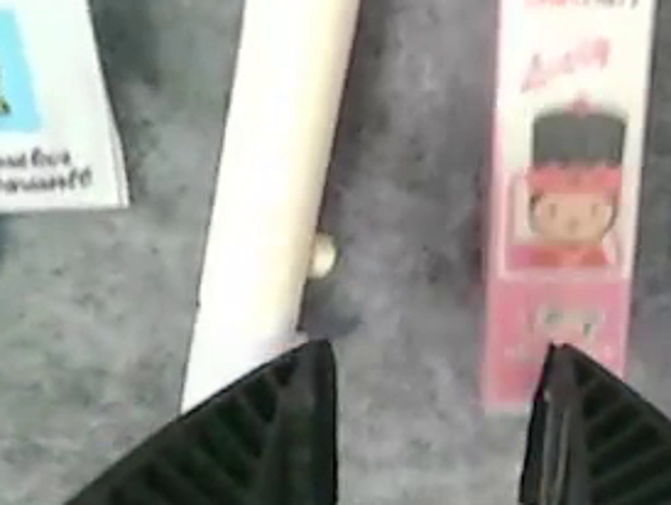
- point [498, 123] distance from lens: 113 mm.
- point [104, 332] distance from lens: 143 mm.
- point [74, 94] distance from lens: 127 mm.
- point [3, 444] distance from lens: 150 mm.
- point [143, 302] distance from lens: 141 mm.
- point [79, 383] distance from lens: 146 mm.
